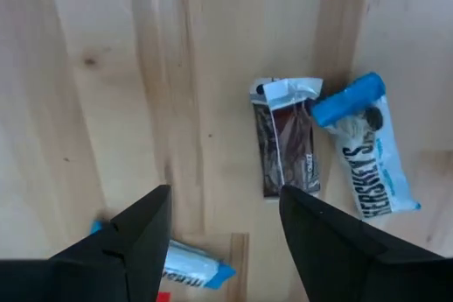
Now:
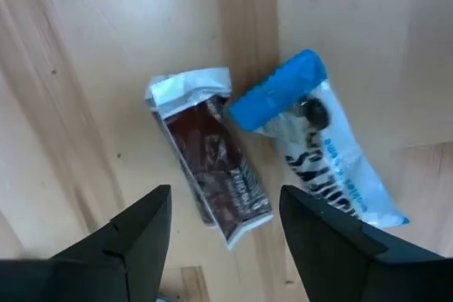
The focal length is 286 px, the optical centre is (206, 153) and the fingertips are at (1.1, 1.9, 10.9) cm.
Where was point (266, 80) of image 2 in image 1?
[343, 90]
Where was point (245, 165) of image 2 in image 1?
[314, 152]
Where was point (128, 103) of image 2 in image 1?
[230, 95]
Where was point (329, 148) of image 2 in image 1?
[378, 145]
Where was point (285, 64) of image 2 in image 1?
[357, 80]
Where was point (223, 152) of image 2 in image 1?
[304, 140]
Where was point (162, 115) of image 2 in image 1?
[270, 108]
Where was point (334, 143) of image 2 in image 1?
[382, 141]
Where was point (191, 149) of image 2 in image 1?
[282, 136]
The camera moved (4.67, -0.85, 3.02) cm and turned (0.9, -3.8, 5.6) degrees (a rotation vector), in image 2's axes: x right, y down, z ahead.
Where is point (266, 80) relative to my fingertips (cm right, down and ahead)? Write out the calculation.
Match in image 1: (343, 90)
Lens distortion: small
Corrected for the turn = (343, 90) rotated by (-0.9, 3.8, -5.6) degrees = (360, 78)
Parallax in x = 360 − 266 = 94 px
Pixels from centre = 360 − 206 = 154 px
Depth = (focal length × move right − pixels from centre × move ahead) ÷ parallax = (286 × 4.67 − 154 × 3.02) ÷ 94 = (1335.62 − 465.08) ÷ 94 = 870.54 ÷ 94 = 9.3 cm
Right of the camera = (x − centre x) × depth ÷ focal length = (266 − 206) × 9.3 ÷ 286 = 2.0 cm
Down from the camera = (y − centre y) × depth ÷ focal length = (80 − 153) × 9.3 ÷ 286 = -2.4 cm
From the fingertips = (right, down, depth) − fingertips = (2.0, -2.4, 9.3) − (1.1, 1.9, 10.9) = (0.9, -4.3, -1.6) cm
If I closed now, would that point be between the fingertips? no
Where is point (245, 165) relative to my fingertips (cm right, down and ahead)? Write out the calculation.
Match in image 1: (314, 152)
Lens distortion: small
Corrected for the turn = (314, 152) rotated by (-0.9, 3.8, -5.6) degrees = (336, 145)
Parallax in x = 336 − 245 = 91 px
Pixels from centre = 336 − 206 = 130 px
Depth = (focal length × move right − pixels from centre × move ahead) ÷ parallax = (286 × 4.67 − 130 × 3.02) ÷ 91 = (1335.62 − 392.6) ÷ 91 = 943.02 ÷ 91 = 10.4 cm
Right of the camera = (x − centre x) × depth ÷ focal length = (245 − 206) × 10.4 ÷ 286 = 1.4 cm
Down from the camera = (y − centre y) × depth ÷ focal length = (165 − 153) × 10.4 ÷ 286 = 0.4 cm
From the fingertips = (right, down, depth) − fingertips = (1.4, 0.4, 10.4) − (1.1, 1.9, 10.9) = (0.3, -1.5, -0.5) cm
If I closed now, would that point be between the fingertips? maybe
